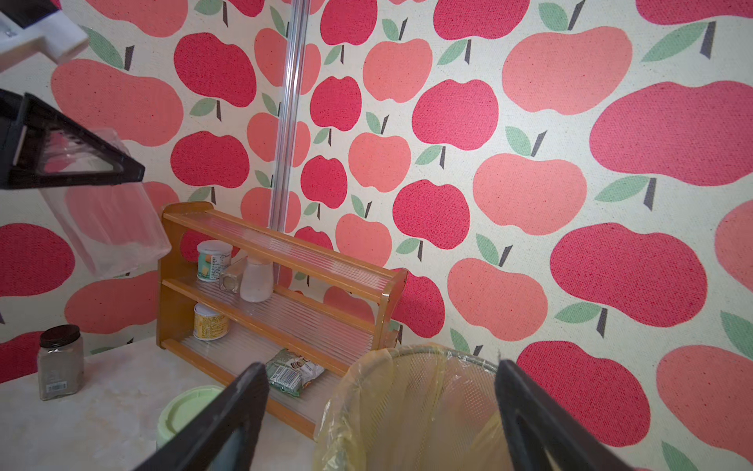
Which way, up or down in its own camera frame, should the end effector shift to point directly at the pale green lid located at <184, 408>?
A. up
B. down
-> B
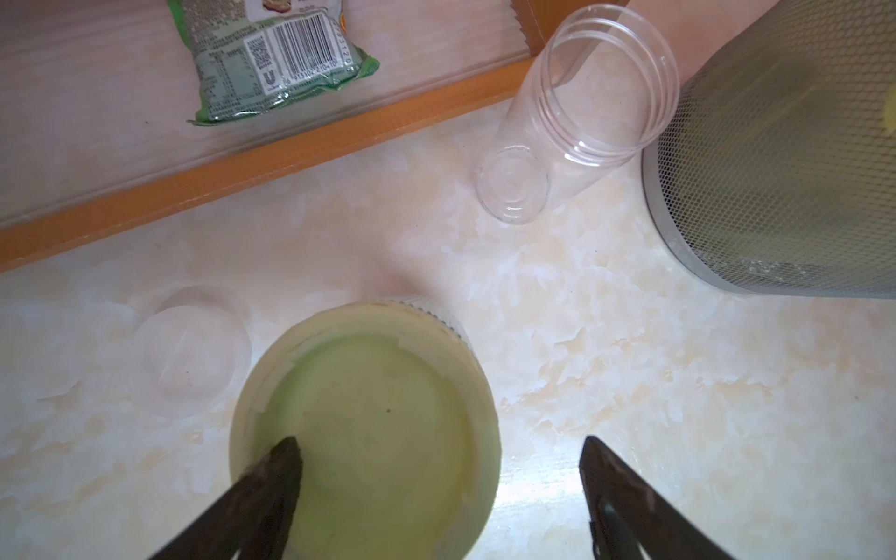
Which way, up or down in its own camera frame, should the end effector shift to point directly at the green packet located at <275, 53>?
A. down
B. up
-> B
